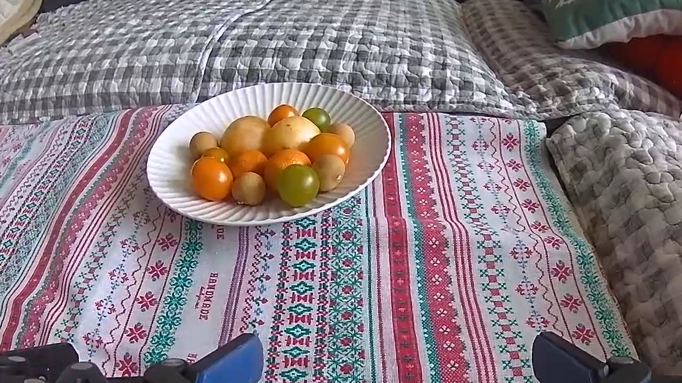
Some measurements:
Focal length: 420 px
Relative position in the image: is the plate at pixel x=168, y=166 right or left of the green tomato at pixel x=299, y=183?
=> left
Is the green tomato at pixel x=299, y=183 too wide to grasp if the fingers open to 2 cm? Yes or no?
=> yes
